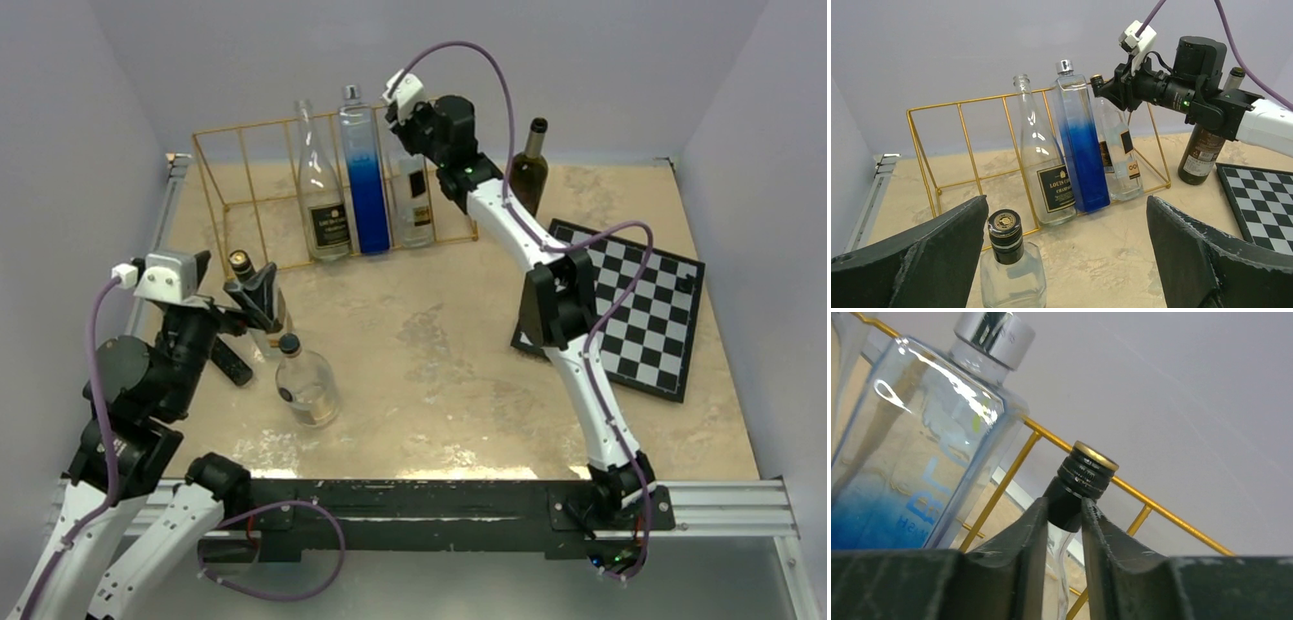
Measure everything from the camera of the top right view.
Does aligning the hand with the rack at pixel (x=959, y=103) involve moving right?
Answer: no
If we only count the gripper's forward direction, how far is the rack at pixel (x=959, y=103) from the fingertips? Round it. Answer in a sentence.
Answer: In the gripper's forward direction, the gap from the tips to the rack at pixel (x=959, y=103) measures 34 centimetres.
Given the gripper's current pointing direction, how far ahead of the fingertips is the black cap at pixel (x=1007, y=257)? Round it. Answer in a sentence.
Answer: Depth-wise, along the approach, the black cap at pixel (x=1007, y=257) lies in front of the fingers by 2 centimetres.
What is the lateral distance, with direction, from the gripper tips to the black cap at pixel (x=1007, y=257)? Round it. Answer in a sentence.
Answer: The side-to-side move that centers the gripper on the black cap at pixel (x=1007, y=257) is 6 centimetres left.
